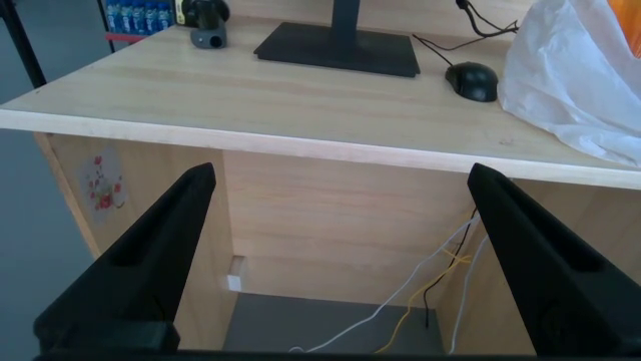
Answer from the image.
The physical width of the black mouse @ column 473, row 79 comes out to 6.1 cm.
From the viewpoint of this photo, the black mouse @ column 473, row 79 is 38.6 cm away.
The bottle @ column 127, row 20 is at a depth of 125.9 cm.
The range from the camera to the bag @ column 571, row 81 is 30.8 cm.
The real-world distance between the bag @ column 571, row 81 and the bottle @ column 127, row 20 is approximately 146.8 cm.
